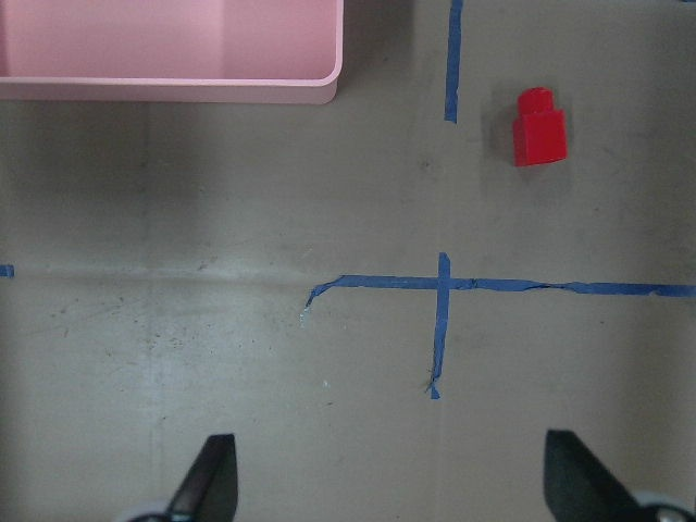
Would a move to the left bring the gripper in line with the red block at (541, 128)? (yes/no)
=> No
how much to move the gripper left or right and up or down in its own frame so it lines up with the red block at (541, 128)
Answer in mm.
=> 133 mm right / 138 mm up
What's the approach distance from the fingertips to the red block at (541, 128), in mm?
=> About 238 mm
